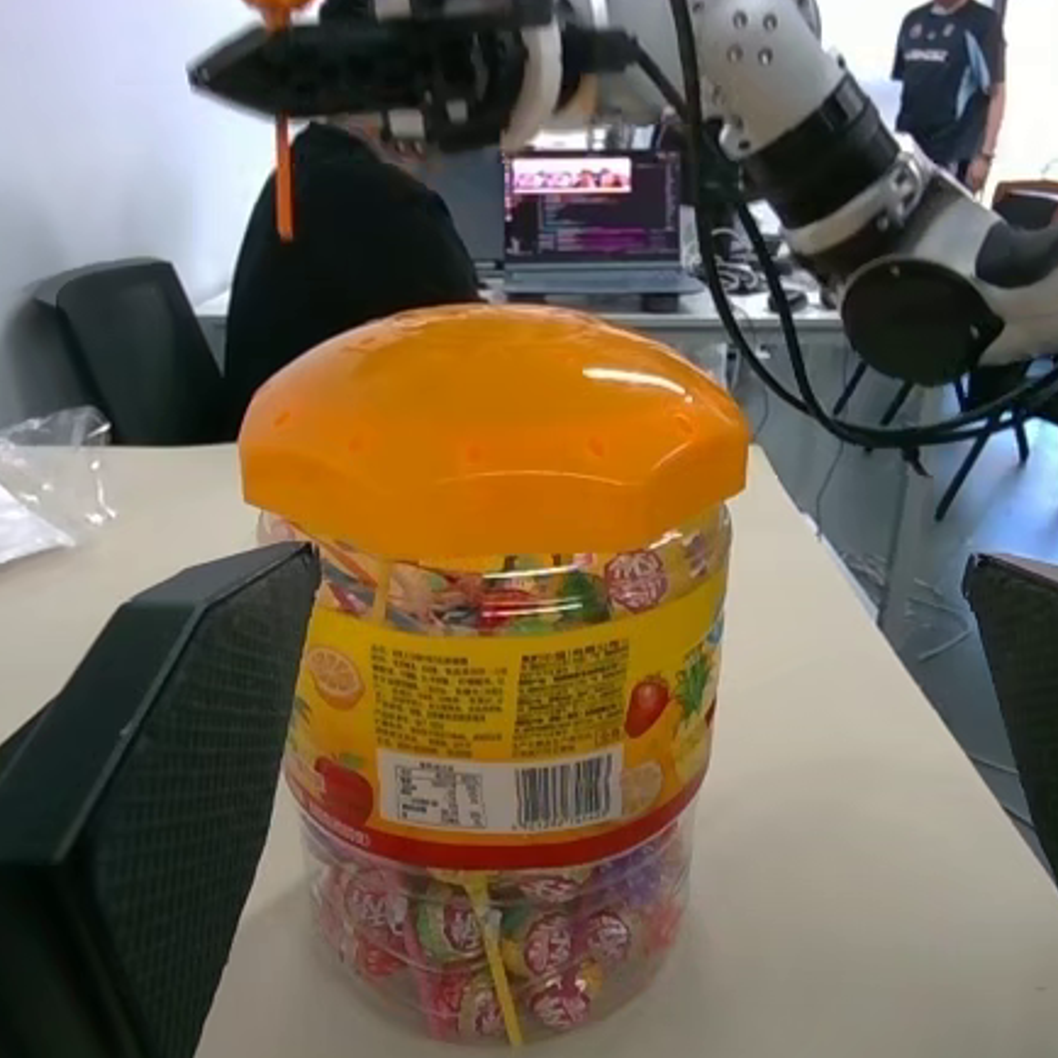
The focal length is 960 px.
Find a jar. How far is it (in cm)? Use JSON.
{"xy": [498, 664], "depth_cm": 22.6}
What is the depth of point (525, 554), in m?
0.220
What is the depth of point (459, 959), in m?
0.270
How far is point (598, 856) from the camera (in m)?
0.254
